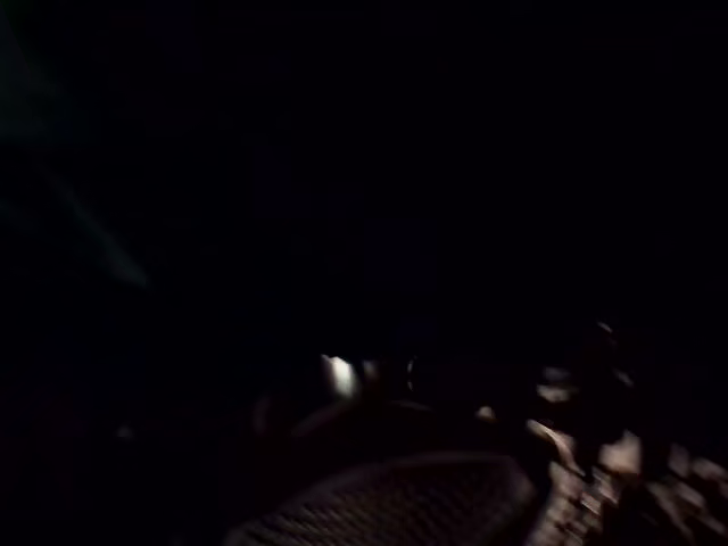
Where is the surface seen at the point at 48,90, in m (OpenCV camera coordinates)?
(-0.076, -0.045, 0.079)

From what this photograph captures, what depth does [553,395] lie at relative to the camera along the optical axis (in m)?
0.079

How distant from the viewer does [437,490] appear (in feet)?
0.207

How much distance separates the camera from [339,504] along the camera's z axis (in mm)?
64

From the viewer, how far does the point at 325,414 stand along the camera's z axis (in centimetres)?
8.4

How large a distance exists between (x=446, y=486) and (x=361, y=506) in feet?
0.053

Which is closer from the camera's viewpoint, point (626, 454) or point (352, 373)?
point (626, 454)

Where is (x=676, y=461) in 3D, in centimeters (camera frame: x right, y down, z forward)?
(5.6, 3.3, 6.3)

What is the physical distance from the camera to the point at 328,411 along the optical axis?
0.278 ft

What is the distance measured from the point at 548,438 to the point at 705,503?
1.09 inches

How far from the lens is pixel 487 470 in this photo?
6.6 cm

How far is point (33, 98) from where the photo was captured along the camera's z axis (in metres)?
0.097

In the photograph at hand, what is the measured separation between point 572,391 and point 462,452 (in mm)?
31

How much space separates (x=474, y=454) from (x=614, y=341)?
0.049 m

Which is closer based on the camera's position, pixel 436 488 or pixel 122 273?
pixel 436 488

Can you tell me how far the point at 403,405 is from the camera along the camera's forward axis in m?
0.081

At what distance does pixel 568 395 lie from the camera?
79 millimetres

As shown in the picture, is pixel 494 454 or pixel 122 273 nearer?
pixel 494 454

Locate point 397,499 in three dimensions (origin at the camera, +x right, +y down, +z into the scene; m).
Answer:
(0.004, 0.039, 0.063)
